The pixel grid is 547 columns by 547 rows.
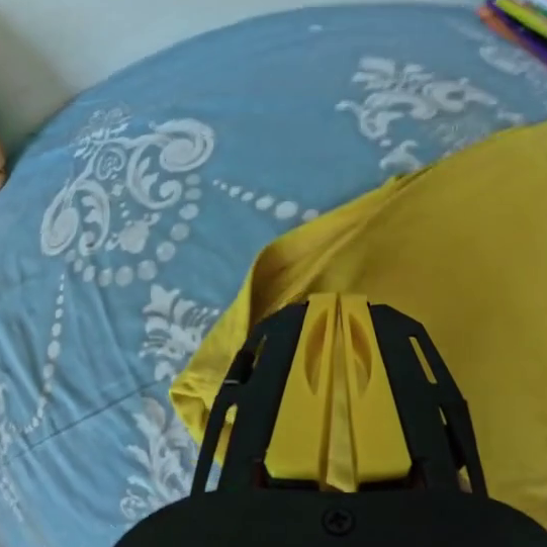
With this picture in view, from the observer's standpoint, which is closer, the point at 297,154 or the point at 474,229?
the point at 474,229

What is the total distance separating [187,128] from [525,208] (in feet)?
1.709

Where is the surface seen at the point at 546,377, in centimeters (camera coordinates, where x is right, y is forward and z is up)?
(29.8, 20.1, -11.1)

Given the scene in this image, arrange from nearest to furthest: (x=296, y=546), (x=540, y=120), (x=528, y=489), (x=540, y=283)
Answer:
(x=296, y=546) → (x=528, y=489) → (x=540, y=283) → (x=540, y=120)

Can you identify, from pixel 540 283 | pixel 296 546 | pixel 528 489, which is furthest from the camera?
pixel 540 283

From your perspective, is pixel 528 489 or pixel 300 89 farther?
pixel 300 89

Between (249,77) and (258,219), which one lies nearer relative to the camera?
(258,219)

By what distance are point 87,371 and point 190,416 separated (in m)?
0.162

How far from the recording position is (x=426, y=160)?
13.60 inches

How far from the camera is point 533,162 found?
0.315m

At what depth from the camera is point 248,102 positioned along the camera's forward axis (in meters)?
0.434

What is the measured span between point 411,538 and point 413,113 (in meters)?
0.511

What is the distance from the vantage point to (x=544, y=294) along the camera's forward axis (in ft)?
0.776

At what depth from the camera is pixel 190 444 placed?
253 mm

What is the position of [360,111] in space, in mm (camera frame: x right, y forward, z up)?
(123, 397, 258)

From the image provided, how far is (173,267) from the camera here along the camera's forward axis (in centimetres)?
33.4

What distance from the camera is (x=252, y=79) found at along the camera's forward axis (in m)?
0.462

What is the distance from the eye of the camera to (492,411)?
203 mm

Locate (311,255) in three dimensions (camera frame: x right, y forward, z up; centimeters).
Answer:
(3.9, 29.2, 1.9)

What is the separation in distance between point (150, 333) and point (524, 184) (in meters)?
0.541

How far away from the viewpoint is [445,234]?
288mm

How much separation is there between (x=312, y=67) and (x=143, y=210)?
1.288 ft

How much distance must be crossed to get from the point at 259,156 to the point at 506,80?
24.32 inches
